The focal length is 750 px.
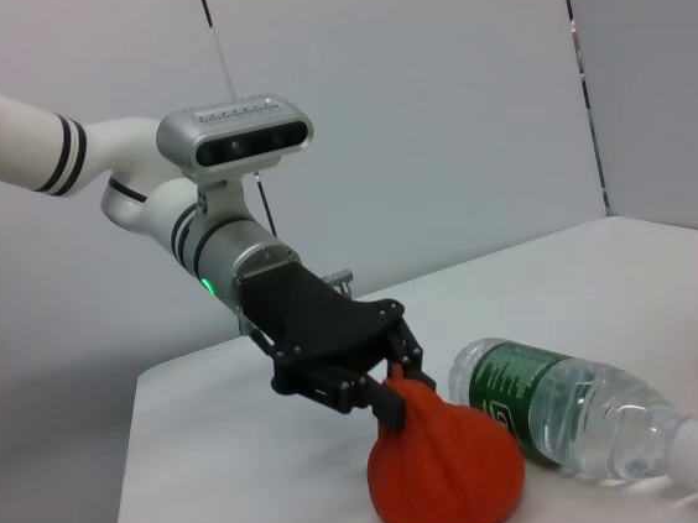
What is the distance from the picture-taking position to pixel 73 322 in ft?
2.67

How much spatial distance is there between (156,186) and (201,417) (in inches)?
8.47

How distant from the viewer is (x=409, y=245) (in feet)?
2.96

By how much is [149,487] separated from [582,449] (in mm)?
319

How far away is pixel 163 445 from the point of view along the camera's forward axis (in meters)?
0.61

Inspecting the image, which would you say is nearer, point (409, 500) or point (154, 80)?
point (409, 500)

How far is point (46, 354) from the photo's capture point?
32.06 inches

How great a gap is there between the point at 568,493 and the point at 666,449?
2.85 inches

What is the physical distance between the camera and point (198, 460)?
0.57 m

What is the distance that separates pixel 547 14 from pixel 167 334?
22.49 inches

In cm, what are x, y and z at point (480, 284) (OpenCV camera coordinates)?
(14.1, 2.5, 80.0)

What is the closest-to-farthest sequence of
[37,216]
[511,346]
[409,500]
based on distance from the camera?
[409,500] < [511,346] < [37,216]

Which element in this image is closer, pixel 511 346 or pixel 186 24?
pixel 511 346

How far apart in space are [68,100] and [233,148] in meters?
0.43

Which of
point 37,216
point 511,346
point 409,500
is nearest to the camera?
point 409,500

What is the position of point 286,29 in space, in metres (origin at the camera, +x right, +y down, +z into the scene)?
(-0.068, -0.253, 0.819)

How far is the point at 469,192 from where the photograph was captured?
90.4 cm

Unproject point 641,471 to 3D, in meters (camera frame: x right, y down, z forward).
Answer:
(0.141, 0.101, 0.363)

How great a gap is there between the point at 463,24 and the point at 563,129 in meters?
0.18

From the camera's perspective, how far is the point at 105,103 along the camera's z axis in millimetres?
790

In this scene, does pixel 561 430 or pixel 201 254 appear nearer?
pixel 561 430

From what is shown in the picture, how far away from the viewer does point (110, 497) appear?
862mm

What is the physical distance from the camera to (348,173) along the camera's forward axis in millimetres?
869
